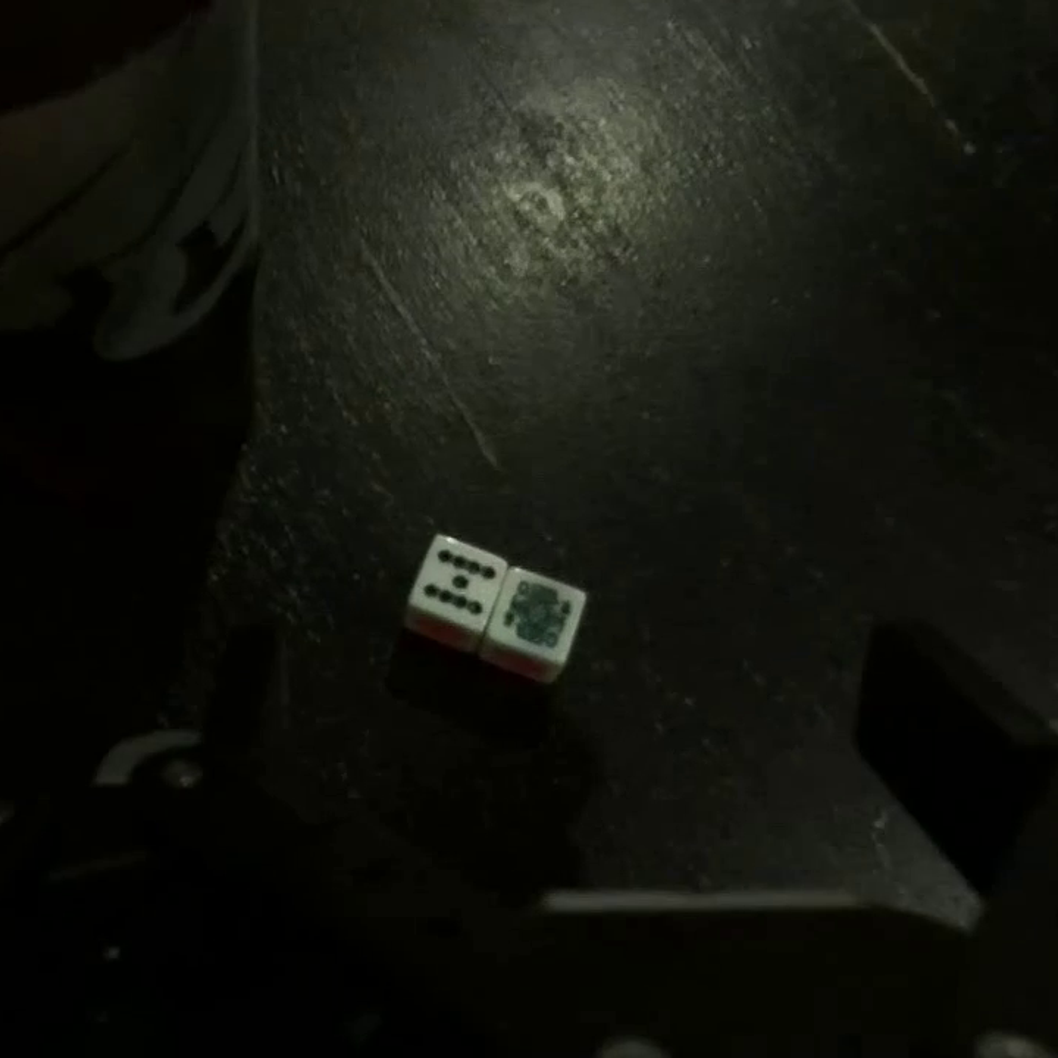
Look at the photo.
The width across the small white block at (462, 570) works out to 16mm.
From the viewpoint of this photo, the small white block at (462, 570) is 206mm away.
